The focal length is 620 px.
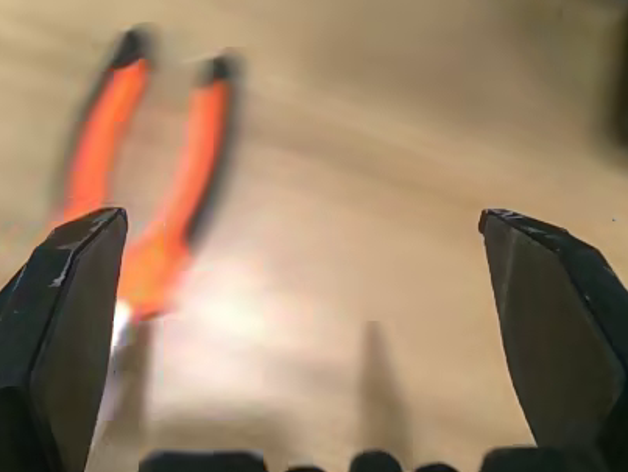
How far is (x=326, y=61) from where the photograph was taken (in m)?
0.242

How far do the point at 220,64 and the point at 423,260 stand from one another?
0.105 meters

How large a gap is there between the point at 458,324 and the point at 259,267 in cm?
7.2

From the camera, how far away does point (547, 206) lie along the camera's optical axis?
24.0 cm

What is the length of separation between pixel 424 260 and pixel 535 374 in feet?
0.391

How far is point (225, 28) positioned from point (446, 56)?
89 mm

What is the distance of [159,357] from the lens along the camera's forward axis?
7.98 inches

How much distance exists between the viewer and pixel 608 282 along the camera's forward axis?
0.099m

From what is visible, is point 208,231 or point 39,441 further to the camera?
point 208,231

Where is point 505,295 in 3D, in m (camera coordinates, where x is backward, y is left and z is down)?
(-0.121, -0.036, 0.011)

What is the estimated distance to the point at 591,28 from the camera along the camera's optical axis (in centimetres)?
26.6

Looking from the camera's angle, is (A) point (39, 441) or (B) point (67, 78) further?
(B) point (67, 78)

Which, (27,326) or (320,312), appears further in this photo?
(320,312)

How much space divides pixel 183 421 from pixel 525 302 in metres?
0.126

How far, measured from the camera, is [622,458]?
0.086 metres

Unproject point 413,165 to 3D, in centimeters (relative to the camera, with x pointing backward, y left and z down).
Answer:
(-23.6, -3.7, -2.7)

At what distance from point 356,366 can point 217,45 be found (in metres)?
0.131

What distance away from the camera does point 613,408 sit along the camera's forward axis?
0.084 meters

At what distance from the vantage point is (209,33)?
9.33 inches

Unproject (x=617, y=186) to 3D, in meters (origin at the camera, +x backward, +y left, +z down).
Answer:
(-0.248, -0.116, -0.020)

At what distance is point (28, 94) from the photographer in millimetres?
219
